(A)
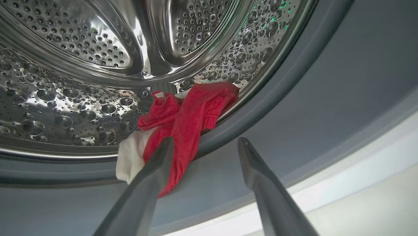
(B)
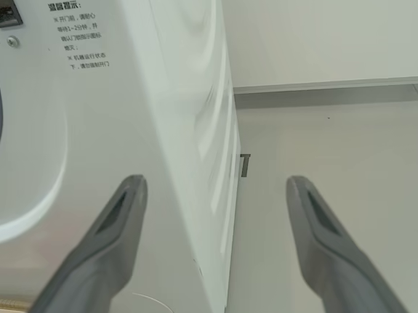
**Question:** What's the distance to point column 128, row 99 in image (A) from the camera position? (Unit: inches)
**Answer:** 13.4

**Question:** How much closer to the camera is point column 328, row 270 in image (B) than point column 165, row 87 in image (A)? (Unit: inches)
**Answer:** 11.4

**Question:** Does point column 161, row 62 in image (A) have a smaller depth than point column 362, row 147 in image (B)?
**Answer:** Yep.

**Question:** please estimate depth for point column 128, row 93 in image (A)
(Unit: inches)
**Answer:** 13.8

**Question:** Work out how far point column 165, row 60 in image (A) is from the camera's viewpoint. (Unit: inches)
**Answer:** 14.6

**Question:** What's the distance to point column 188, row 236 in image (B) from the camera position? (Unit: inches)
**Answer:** 14.4

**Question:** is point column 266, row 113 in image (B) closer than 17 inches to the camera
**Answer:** Nope.

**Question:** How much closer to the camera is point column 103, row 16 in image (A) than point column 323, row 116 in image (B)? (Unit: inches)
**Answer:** 27.4

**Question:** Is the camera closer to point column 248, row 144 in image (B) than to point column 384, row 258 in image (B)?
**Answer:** Nope.

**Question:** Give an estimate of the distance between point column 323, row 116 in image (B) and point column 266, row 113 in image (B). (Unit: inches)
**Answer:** 6.1

